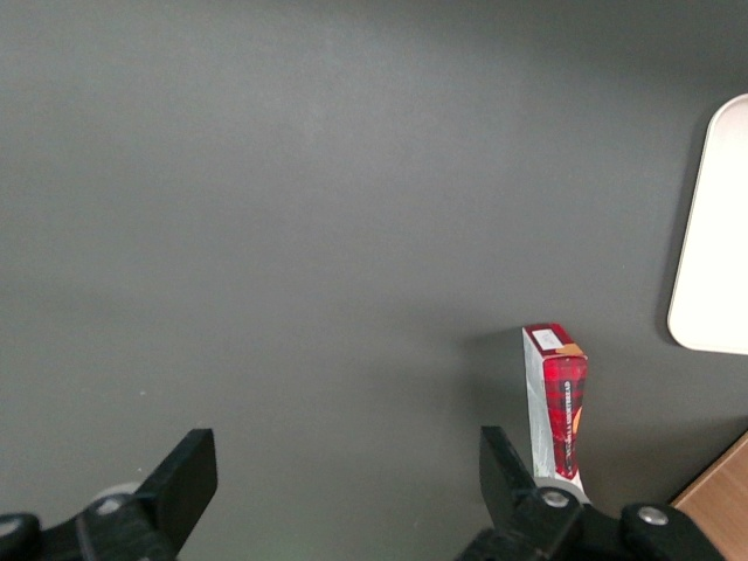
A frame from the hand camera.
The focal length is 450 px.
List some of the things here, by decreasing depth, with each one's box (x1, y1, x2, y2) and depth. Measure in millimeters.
1. white tray: [669, 95, 748, 354], 495 mm
2. red plaid box: [522, 324, 588, 487], 422 mm

